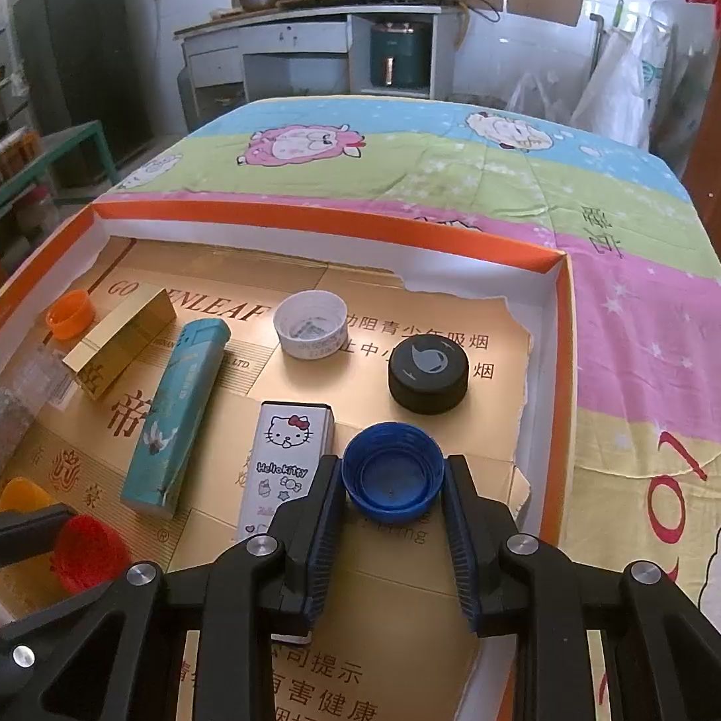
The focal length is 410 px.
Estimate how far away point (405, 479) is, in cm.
12.3
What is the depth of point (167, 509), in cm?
11.3
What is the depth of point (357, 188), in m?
0.26
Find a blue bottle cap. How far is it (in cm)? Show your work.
Position in the image: (390, 465)
Edge pixels: (349, 443), (433, 499)
Span in the image = √((433 - 349)² + (499 - 443)²) = 101 px
Physical span ≈ 3.0 cm
Distance = focal length × physical span / span in the image = 410 × 3.0 / 101 = 12.2 cm
